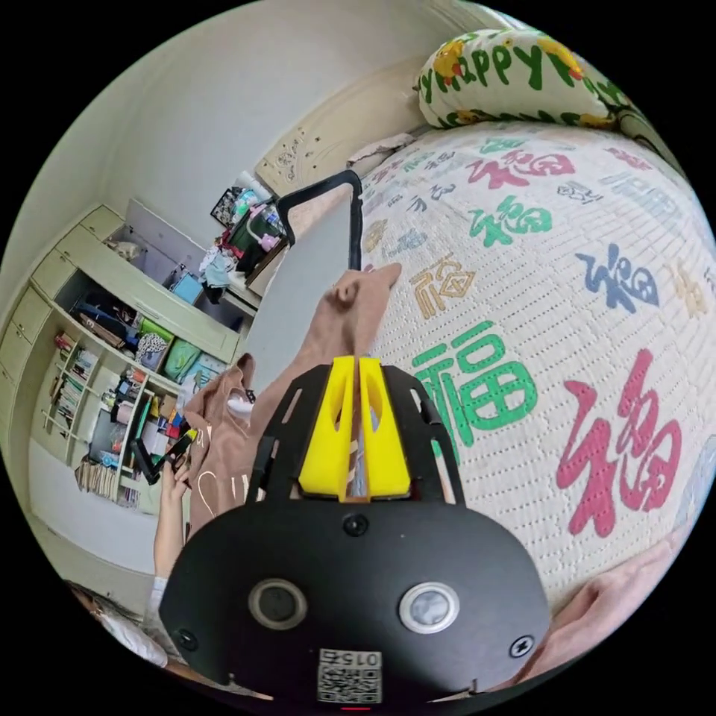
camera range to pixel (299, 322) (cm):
39.0
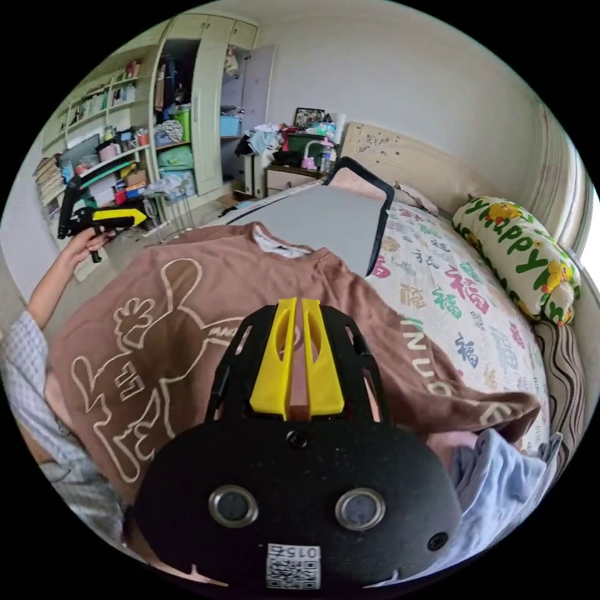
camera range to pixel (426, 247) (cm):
60.3
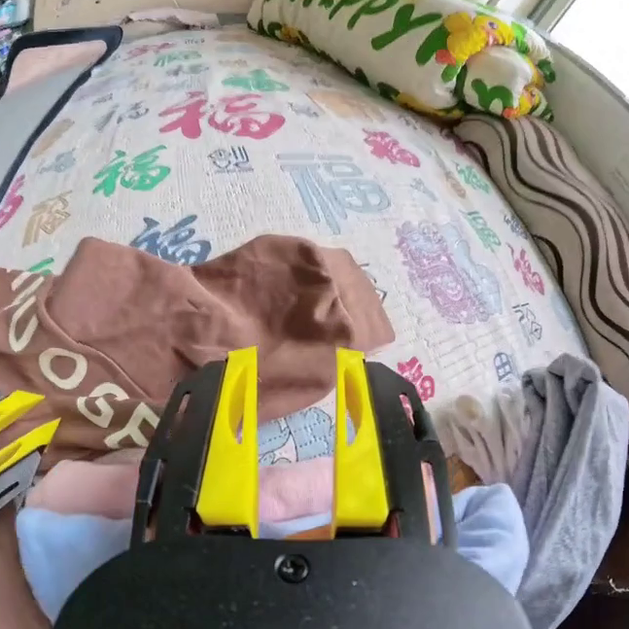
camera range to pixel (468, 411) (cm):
22.6
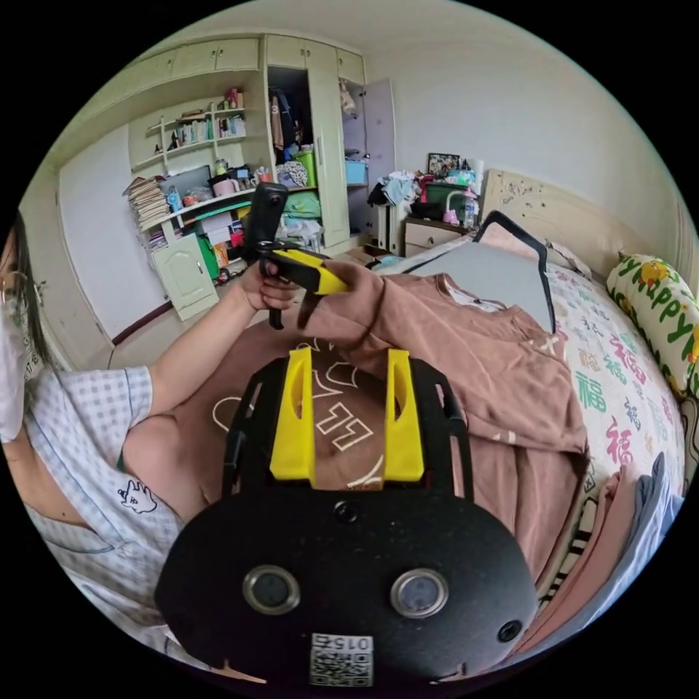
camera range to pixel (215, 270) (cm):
162.6
